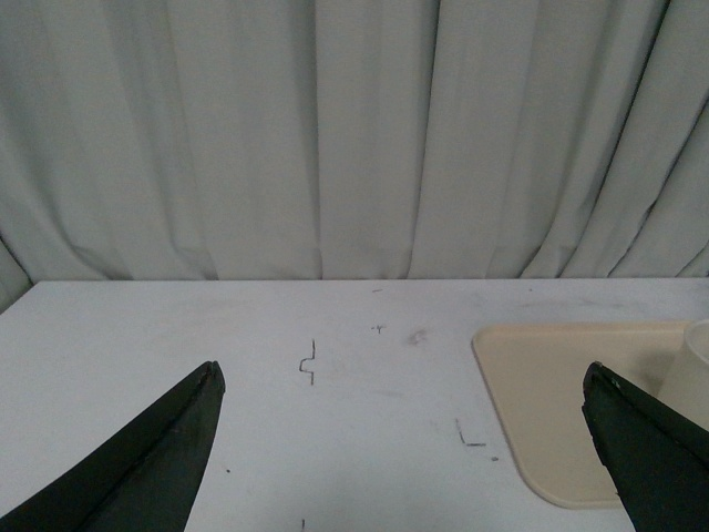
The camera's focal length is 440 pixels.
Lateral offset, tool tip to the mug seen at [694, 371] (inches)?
right 11 inches
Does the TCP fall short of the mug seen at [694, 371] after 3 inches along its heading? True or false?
true
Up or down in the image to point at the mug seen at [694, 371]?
down
